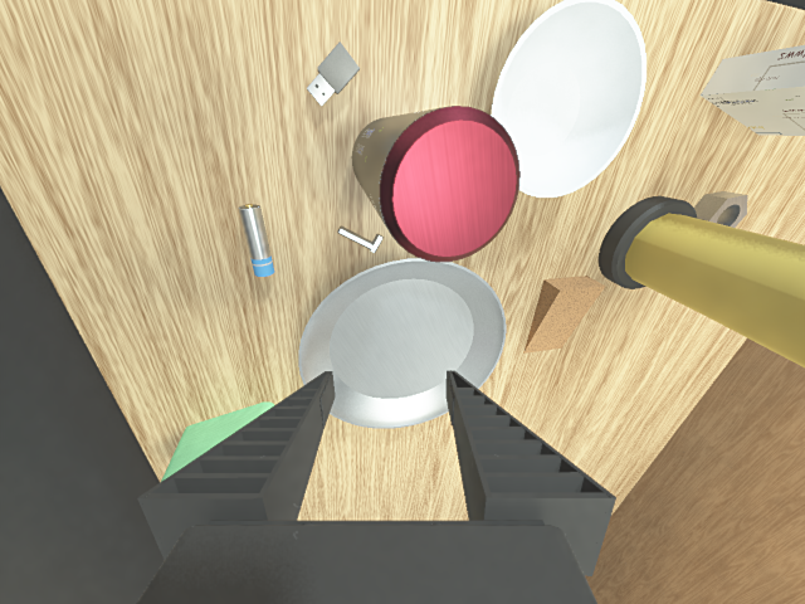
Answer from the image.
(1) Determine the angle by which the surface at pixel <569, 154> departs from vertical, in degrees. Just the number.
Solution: 48
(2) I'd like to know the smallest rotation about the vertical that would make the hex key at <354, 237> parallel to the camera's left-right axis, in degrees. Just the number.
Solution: 32
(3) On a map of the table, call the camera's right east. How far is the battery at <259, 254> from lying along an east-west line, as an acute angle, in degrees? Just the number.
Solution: 89
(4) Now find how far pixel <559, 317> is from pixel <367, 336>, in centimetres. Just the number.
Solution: 19.8
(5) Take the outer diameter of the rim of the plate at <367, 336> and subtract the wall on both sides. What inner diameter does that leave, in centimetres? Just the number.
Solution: 19.3
